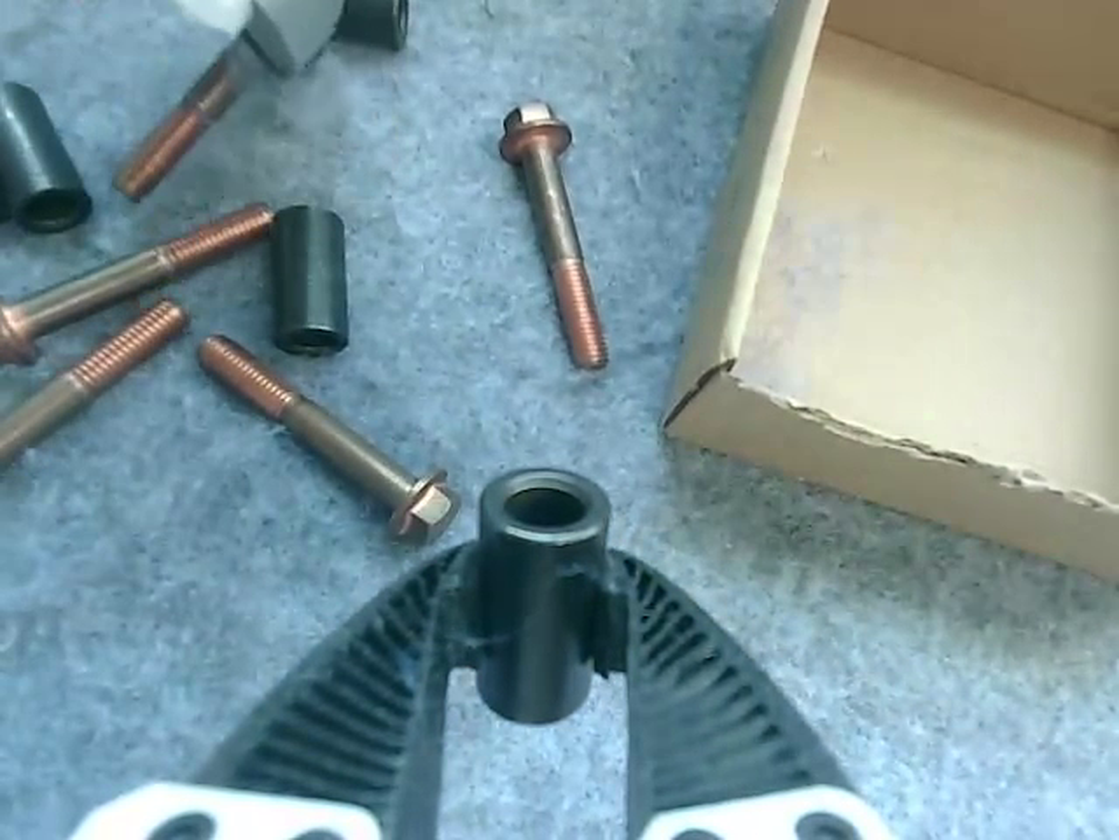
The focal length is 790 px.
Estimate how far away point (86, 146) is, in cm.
21.1
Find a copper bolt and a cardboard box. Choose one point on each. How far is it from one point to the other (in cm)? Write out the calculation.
Copper bolt: pixel (534, 140), depth ≈ 21.7 cm
Cardboard box: pixel (903, 333), depth ≈ 22.8 cm
Offset in the image plane ≈ 11.8 cm
Depth offset = 22.8 - 21.7 = 1.1 cm
Total distance = sqrt(offset in the image plane^2 + depth offset^2) = sqrt(11.8^2 + 1.1^2) = 11.9 cm
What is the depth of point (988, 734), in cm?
20.0
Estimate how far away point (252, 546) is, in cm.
18.7
